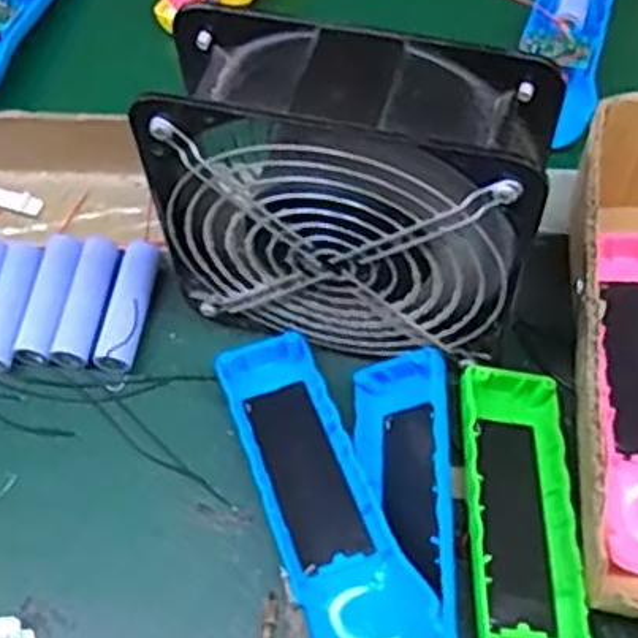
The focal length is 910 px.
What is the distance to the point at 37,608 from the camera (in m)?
0.379

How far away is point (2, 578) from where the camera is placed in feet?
1.265

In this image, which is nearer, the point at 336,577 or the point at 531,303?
the point at 336,577

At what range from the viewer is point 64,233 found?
468mm

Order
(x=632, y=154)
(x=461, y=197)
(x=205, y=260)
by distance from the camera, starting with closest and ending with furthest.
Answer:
1. (x=461, y=197)
2. (x=205, y=260)
3. (x=632, y=154)

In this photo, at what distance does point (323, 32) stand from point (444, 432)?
165 millimetres

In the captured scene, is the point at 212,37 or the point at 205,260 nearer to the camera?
the point at 212,37

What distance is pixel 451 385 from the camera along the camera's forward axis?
0.396m

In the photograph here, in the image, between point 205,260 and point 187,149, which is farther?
point 205,260

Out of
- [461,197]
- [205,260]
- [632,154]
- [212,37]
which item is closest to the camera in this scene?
[461,197]

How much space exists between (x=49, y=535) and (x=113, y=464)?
41mm

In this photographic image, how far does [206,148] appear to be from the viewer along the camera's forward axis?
12.87 inches

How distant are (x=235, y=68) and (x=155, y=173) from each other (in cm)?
5.0

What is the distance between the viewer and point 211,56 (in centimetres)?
34.7

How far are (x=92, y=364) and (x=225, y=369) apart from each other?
6.7 centimetres

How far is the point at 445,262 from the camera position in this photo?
1.125ft

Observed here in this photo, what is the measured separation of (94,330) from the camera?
434mm

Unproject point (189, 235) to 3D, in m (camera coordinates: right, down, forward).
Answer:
(-0.053, -0.034, 0.373)

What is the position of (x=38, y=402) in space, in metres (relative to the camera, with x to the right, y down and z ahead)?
(-0.132, 0.040, 0.428)

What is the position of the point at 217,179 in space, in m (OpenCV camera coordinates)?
(-0.037, -0.051, 0.337)

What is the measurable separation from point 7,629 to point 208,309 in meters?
0.163

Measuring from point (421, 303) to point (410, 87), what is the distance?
92 mm

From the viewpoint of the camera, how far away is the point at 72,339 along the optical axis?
0.429 metres
